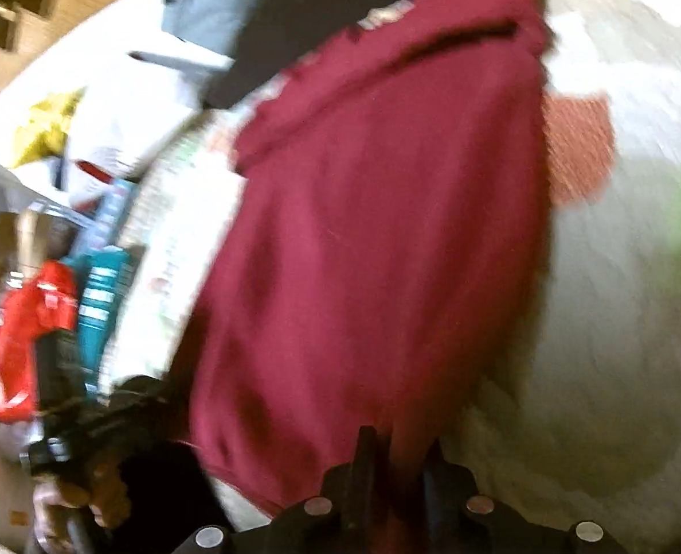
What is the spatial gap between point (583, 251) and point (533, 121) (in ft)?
0.265

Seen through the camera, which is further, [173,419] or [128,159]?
[128,159]

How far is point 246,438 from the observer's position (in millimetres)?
189

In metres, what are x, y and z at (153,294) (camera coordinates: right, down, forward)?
(-0.305, 0.015, 0.521)

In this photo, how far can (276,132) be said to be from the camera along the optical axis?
14.81 inches

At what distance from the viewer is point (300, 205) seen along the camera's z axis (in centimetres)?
25.9

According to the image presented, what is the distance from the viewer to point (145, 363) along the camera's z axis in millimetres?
436

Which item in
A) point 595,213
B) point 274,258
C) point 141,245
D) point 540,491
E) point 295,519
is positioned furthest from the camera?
point 141,245

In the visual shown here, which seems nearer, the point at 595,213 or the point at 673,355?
the point at 673,355

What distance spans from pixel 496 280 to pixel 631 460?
86 mm

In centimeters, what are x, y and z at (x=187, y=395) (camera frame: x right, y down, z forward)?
(-13.6, 9.5, 27.5)

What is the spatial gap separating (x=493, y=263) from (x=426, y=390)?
0.187ft

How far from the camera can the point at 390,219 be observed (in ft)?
0.610

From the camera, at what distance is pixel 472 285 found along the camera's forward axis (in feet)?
0.435

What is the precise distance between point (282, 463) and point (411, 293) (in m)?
0.112

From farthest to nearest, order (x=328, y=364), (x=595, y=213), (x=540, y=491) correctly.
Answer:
(x=328, y=364), (x=595, y=213), (x=540, y=491)

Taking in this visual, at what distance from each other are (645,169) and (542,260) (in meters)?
0.070

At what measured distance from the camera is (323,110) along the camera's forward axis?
324 millimetres

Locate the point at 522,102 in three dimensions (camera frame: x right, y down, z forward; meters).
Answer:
(0.094, -0.102, 0.161)

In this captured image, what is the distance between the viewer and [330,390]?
16.7 cm

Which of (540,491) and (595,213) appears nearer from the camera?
(540,491)

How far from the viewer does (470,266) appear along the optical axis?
0.138 m

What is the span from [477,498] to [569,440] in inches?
2.34
